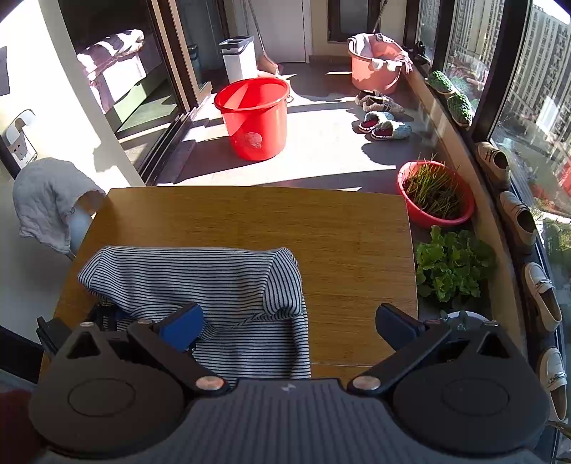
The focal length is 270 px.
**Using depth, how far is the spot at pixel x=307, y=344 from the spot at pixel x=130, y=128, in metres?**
1.941 m

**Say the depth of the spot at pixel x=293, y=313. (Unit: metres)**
0.262 m

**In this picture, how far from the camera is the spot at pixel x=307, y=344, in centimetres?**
28.1 cm

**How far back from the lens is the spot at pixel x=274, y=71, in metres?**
1.715 m

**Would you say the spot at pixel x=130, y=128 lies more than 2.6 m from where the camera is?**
no

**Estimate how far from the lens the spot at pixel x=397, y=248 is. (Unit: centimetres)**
35.8 cm

